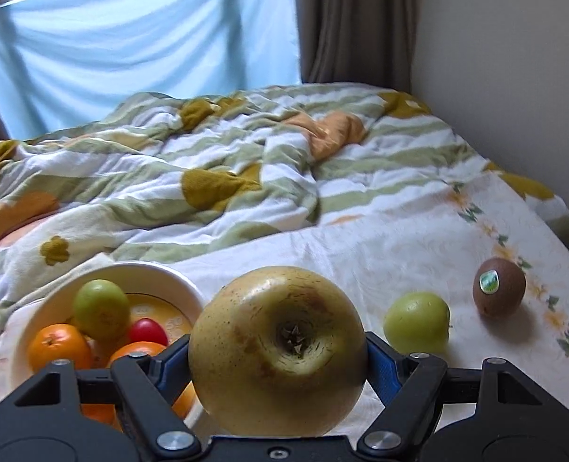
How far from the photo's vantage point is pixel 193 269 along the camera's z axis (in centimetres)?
34.1

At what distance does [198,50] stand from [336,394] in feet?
4.703

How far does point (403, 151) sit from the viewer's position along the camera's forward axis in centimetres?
82.8

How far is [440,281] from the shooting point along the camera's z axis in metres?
0.310

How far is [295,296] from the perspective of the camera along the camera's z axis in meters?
0.113

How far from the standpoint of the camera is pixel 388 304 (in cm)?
29.4

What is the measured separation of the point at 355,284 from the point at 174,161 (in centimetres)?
68.4

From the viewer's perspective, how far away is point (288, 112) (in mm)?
940

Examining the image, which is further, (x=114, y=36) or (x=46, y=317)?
(x=114, y=36)

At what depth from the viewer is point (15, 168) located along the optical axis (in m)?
0.689

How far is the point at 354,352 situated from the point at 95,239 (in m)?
0.643

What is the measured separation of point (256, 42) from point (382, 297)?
132.7 cm

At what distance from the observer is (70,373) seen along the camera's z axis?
7.8 centimetres

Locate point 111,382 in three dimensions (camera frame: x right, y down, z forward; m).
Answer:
(-0.050, 0.043, 0.085)

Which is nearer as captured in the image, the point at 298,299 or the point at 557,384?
the point at 298,299

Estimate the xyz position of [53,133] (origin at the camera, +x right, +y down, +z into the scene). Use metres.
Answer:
(-0.850, -0.383, 1.064)

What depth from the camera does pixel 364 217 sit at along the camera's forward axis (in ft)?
1.312

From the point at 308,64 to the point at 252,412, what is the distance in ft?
4.660

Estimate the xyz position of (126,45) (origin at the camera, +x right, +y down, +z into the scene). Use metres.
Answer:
(-0.609, -0.743, 1.138)

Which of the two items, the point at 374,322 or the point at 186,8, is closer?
the point at 374,322

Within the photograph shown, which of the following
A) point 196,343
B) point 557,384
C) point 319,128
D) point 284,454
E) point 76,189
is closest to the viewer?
point 284,454

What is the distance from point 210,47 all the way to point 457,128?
0.986m

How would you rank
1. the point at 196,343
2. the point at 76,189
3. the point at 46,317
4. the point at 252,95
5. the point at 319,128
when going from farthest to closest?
the point at 252,95, the point at 319,128, the point at 76,189, the point at 46,317, the point at 196,343
